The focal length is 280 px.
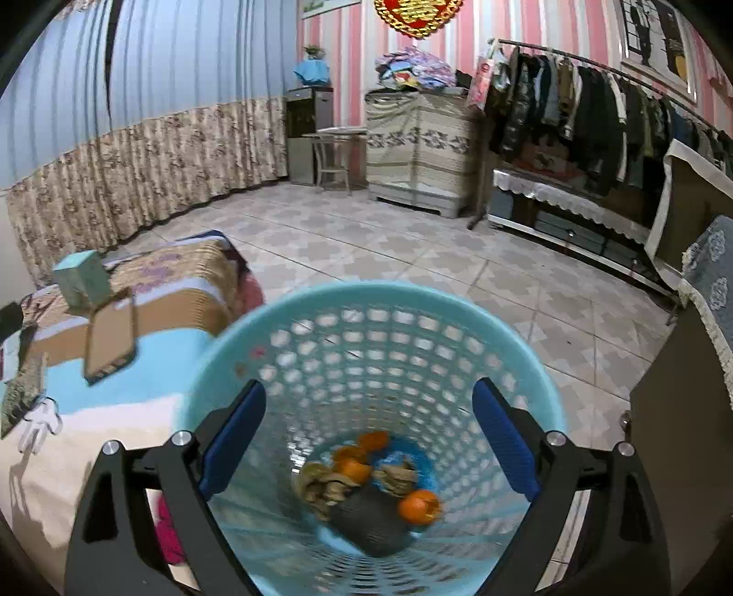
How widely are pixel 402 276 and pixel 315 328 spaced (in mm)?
1003

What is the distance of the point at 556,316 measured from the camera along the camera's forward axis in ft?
3.312

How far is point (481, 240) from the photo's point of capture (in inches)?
61.75

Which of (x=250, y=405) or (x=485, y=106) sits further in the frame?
(x=485, y=106)

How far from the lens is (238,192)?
2549 millimetres

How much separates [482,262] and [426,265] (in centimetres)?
31.0

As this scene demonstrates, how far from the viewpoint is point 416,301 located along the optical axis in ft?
0.803

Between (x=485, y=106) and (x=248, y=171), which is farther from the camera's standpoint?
(x=248, y=171)

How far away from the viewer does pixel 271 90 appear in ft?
7.052

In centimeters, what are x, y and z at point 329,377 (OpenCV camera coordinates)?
(-4.0, 7.9, 28.6)

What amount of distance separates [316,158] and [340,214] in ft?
3.312

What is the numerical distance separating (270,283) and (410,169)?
1265mm

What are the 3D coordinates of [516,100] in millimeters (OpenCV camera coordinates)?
(844, -1133, 1128)

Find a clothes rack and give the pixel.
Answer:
(595, 100)

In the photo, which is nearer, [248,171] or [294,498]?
[294,498]

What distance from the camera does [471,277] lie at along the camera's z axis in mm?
1232

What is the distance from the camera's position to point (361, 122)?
7.510 feet

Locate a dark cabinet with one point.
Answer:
[678, 459]

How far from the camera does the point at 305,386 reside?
27.1 centimetres

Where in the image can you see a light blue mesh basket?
(366, 291)
